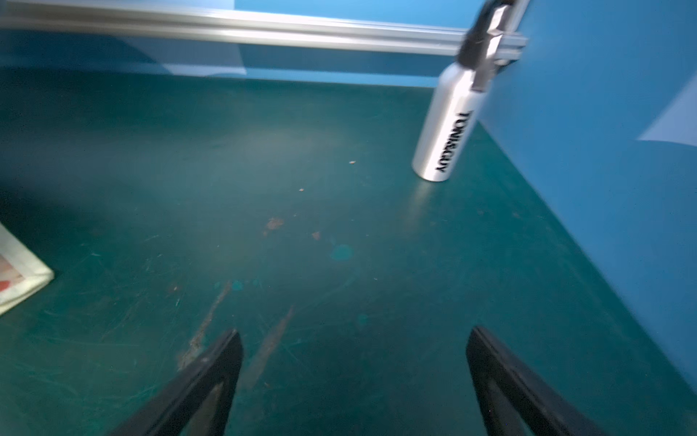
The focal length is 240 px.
Measure how far the surface at (130, 167) and the silver bottle near (445, 128) are from each other. [inches] Roughly is fine. Say it as you would aloud.
Thirteen inches.

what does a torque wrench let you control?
how tightly a fastener is turned

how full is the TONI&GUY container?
Can't tell how full it is from the photo.

Compute the depth of the silver bottle near (445, 128) in camera coordinates. [inches] Roughly is fine. Say it as you would aloud.
Ten inches.

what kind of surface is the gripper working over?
a scuffed dark green tabletop

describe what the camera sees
Two dark gripper fingers point over a scratched dark green surface with a silver TONI&GUY bottle near the back, a blue panel on the right, and part of a whitish item at the left edge.

What's the camera depth reading for the surface at (345, 202)? [inches] Roughly is fine. Say it as you would aloud.
Ten inches.

